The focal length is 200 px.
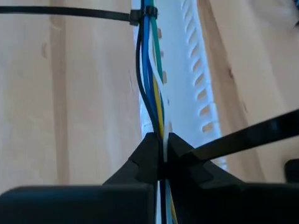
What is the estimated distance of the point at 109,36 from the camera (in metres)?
0.20

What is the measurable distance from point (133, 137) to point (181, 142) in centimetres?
9.0

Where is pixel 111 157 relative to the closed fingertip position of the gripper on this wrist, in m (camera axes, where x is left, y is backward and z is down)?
(0.039, -0.062, 0.021)

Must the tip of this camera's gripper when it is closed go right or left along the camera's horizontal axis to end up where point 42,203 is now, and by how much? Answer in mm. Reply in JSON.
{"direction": "left", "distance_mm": 26}

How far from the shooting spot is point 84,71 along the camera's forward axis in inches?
7.48

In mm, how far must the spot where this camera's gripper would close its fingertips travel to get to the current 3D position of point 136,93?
91

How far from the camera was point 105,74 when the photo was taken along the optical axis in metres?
0.19

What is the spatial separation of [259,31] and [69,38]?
20.2 centimetres

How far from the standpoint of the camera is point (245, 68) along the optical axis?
0.21 m

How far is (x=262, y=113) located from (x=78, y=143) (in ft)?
0.57

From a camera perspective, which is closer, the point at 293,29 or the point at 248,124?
the point at 248,124

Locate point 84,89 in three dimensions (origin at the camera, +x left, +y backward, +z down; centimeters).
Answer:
(6.0, -18.5, -2.1)

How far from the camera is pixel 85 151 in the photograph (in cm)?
17.1

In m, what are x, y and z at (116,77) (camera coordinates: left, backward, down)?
(0.032, -0.192, -0.032)

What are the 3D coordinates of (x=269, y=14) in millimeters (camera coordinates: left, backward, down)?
(-137, -234, -111)

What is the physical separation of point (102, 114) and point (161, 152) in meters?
0.10

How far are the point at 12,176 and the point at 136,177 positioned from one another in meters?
0.15

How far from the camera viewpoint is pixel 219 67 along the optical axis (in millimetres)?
209

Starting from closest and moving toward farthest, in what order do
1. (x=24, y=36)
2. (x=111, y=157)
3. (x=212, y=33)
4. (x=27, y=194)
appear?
(x=27, y=194) → (x=111, y=157) → (x=24, y=36) → (x=212, y=33)

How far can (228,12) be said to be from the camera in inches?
9.00

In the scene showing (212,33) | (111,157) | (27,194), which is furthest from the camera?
(212,33)

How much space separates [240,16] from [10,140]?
261mm

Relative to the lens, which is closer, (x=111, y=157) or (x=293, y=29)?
(x=111, y=157)

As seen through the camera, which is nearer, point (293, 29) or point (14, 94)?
point (14, 94)

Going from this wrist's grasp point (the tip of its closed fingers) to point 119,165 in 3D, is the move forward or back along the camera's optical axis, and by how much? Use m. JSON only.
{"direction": "forward", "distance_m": 0.061}

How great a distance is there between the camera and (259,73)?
0.21 meters

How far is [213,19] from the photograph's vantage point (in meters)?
0.22
